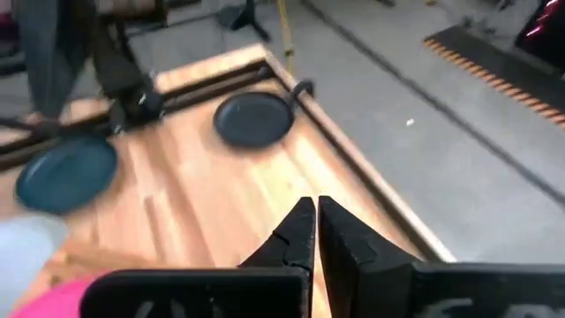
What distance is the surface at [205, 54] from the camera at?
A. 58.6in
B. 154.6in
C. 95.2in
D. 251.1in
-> C
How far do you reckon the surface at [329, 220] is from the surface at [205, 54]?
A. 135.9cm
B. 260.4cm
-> B
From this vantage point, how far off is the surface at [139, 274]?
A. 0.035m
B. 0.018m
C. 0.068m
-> A
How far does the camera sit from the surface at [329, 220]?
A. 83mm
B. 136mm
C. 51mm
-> A
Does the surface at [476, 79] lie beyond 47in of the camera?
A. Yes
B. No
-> A
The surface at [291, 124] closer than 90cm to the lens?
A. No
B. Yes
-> B
